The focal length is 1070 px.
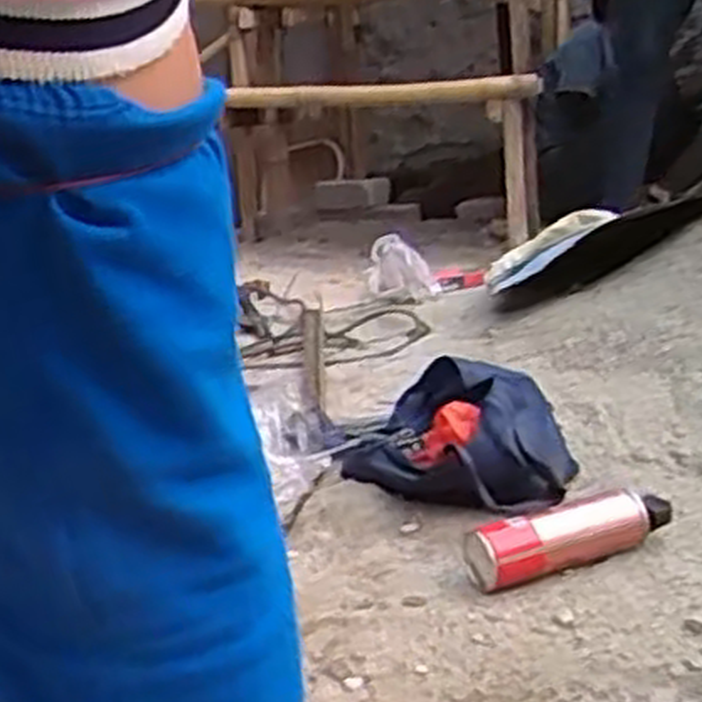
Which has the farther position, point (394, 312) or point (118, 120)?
point (394, 312)

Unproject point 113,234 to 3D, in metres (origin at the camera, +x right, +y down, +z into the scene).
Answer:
(-0.048, -0.023, 0.211)

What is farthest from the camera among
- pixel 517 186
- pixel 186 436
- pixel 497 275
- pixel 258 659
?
pixel 517 186

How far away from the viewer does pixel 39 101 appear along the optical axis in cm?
19.7

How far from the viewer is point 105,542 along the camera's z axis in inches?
9.26

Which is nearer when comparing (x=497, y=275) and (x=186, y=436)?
(x=186, y=436)

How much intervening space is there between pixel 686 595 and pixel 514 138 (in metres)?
1.924

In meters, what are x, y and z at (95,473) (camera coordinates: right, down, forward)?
(-0.055, 0.026, 0.228)

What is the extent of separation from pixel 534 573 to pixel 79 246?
1.028 metres

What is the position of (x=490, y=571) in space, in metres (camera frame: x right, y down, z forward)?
(0.146, 0.232, 1.166)

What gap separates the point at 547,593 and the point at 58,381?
100.5 cm

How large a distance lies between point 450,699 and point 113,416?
2.705 feet

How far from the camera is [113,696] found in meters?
0.250

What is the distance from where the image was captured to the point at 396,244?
238.6 centimetres

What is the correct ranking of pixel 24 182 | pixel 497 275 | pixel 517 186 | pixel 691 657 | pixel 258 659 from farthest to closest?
pixel 517 186 > pixel 497 275 > pixel 691 657 > pixel 258 659 > pixel 24 182

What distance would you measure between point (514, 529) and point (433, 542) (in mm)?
136

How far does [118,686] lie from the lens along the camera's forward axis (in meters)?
0.249

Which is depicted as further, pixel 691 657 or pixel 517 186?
pixel 517 186

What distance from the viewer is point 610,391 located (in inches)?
67.26

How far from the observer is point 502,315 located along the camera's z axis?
7.119 ft

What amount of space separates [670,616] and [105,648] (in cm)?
96.0

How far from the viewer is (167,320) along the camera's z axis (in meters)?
0.222

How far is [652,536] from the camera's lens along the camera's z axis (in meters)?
1.260
